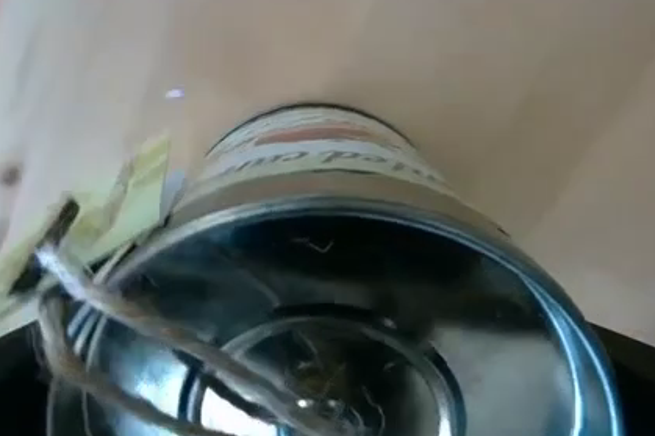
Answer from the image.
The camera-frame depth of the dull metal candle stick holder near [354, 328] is seven centimetres.
